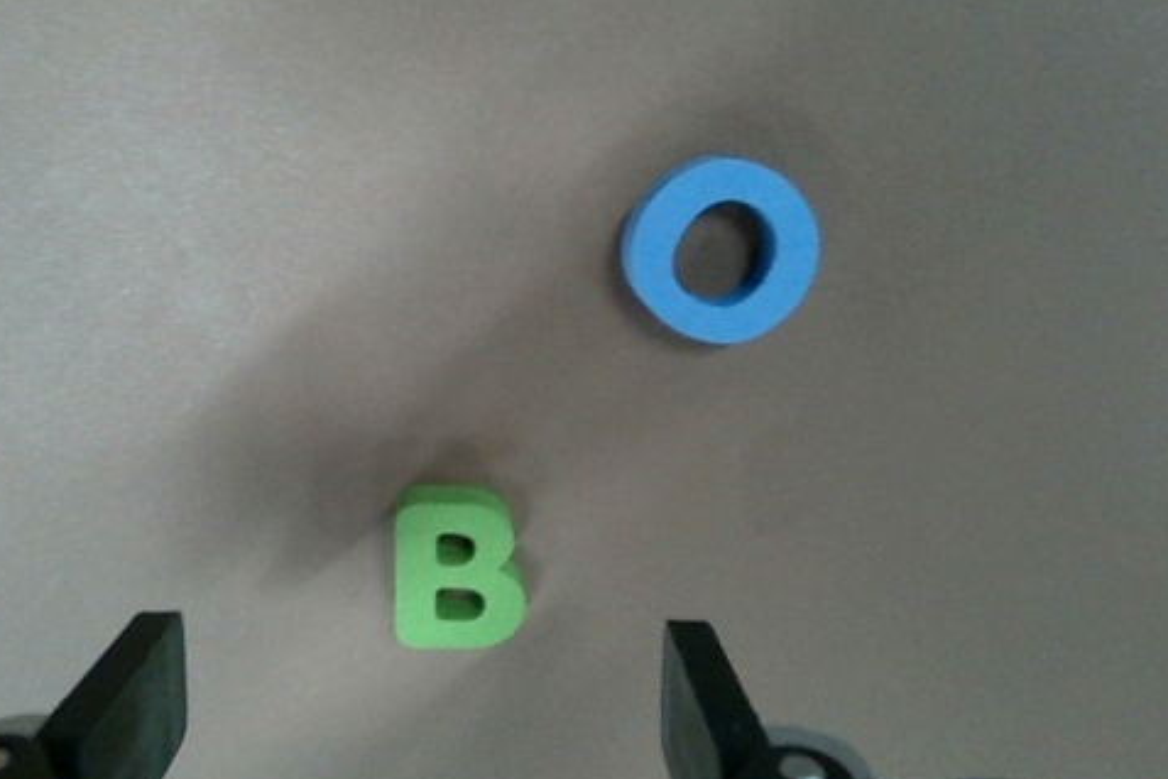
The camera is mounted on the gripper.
A ruler laid along the green letter at x=456, y=574 would read about 33 mm.
The width across the green letter at x=456, y=574 works out to 23 mm.
The green letter at x=456, y=574 appears at a camera distance of 184 mm.
